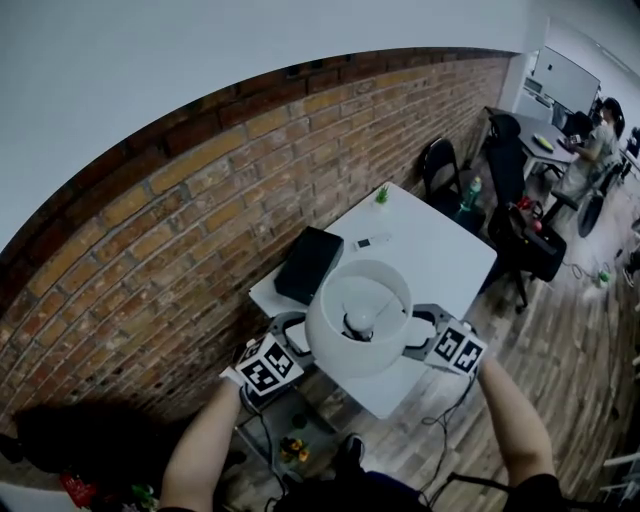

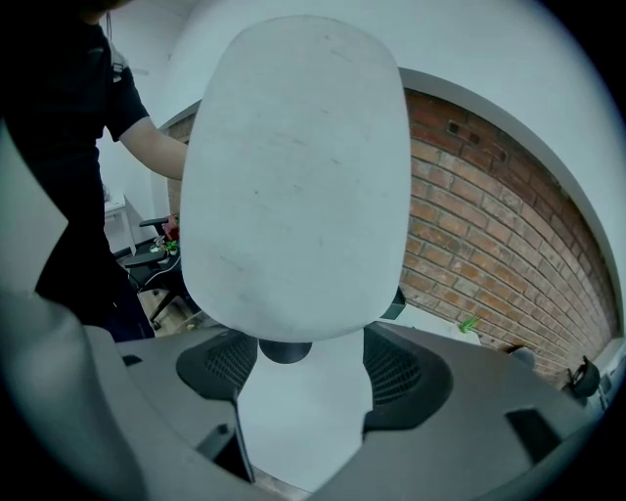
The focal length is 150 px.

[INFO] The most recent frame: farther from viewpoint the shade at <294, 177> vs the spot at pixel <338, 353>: the spot at pixel <338, 353>
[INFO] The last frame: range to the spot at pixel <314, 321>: 62 millimeters
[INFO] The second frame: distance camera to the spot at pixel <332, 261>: 55 millimeters
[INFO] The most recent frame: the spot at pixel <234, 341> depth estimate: 62 millimeters
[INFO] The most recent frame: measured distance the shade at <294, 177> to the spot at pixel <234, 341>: 78 millimeters
